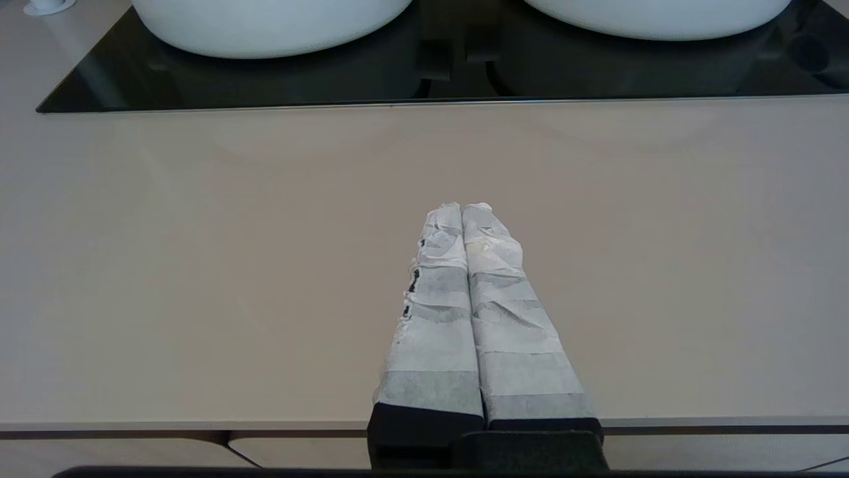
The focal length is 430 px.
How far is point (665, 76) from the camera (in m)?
0.397
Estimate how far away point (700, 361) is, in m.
0.230
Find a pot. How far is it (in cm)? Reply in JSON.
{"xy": [225, 28], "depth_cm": 39.3}
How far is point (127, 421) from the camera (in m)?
0.214
